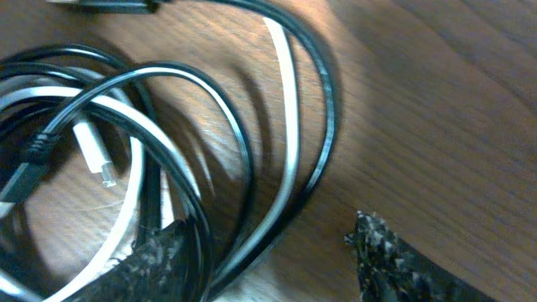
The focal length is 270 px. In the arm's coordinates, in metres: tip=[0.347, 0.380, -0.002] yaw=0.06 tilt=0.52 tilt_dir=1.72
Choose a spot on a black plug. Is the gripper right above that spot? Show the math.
Black plug: at (25, 171)
Spot straight below the gripper: (266, 246)
Offset right in the image ≈ -0.086 m
Offset up in the image ≈ 0.026 m
Image right, in the arm's axes = (cos(yaw), sin(yaw)) = (cos(0.06), sin(0.06)) = (0.998, 0.060)
Image up, in the arm's axes = (-sin(yaw), cos(yaw)) = (-0.060, 0.998)
Move = offset right · image right + offset up · image up = -0.086 · (0.998, 0.060) + 0.026 · (-0.060, 0.998) = (-0.087, 0.021) m
New position = tip + move = (0.347, 0.380) + (-0.087, 0.021) = (0.260, 0.401) m
Length of the move = √((-0.087)² + 0.021²) = 0.089 m
Lined up (within 0.02 m)? 0.089 ≥ 0.02, so no
